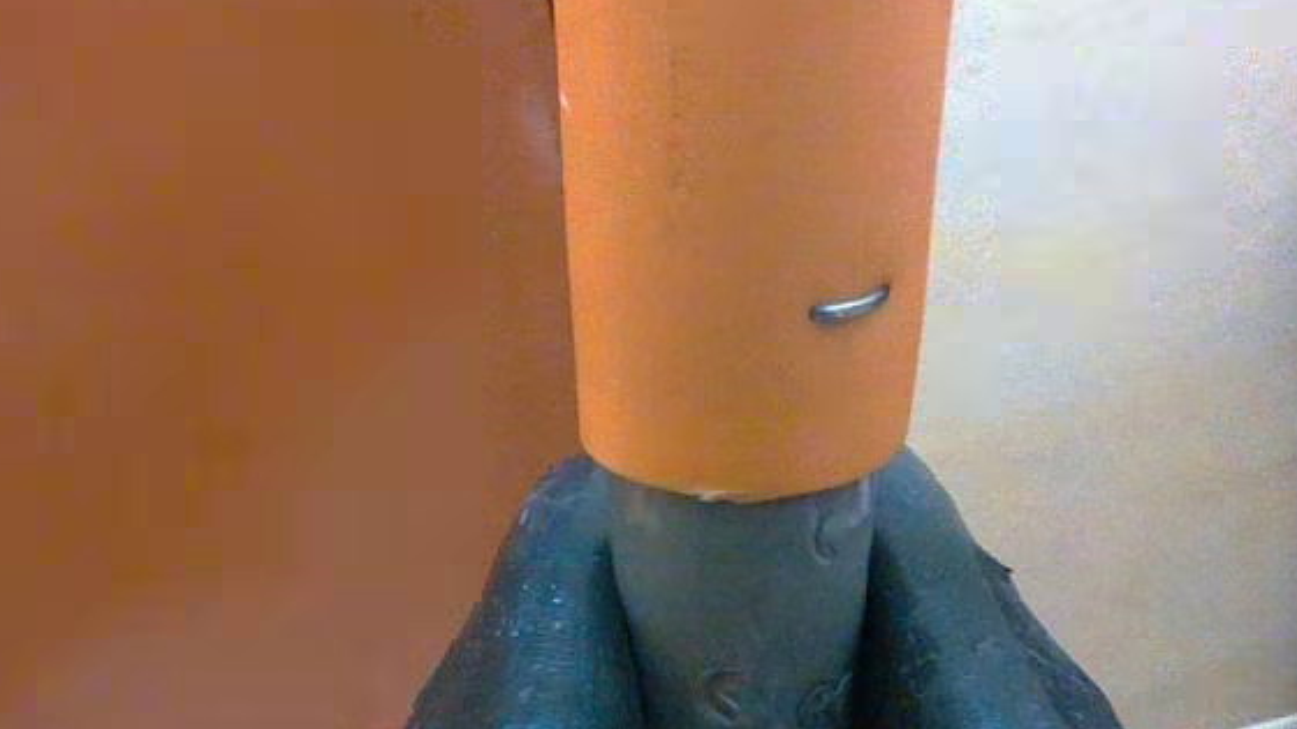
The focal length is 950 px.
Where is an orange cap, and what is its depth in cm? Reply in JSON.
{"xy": [756, 42], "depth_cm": 5.2}
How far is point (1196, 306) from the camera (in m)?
0.62
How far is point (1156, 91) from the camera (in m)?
0.54
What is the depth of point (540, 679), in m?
0.06
